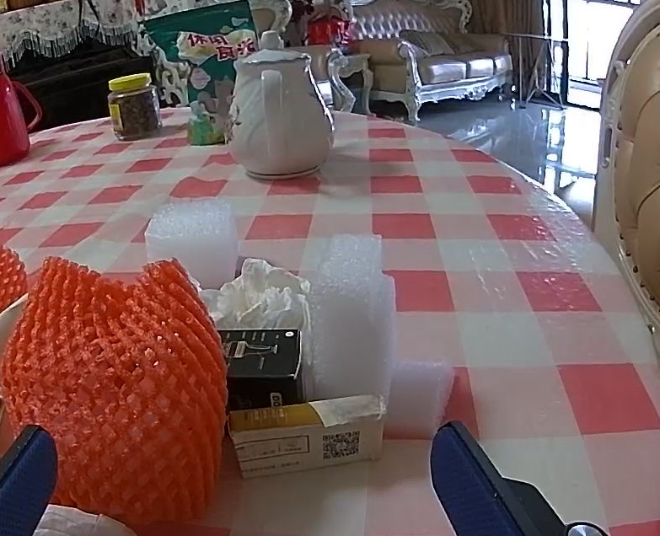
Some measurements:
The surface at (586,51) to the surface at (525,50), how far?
69.2 cm

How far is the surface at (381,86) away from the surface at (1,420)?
411.6 cm

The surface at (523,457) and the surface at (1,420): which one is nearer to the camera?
the surface at (1,420)

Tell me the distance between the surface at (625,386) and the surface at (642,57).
64.1 cm

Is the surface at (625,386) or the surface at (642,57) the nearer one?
the surface at (625,386)

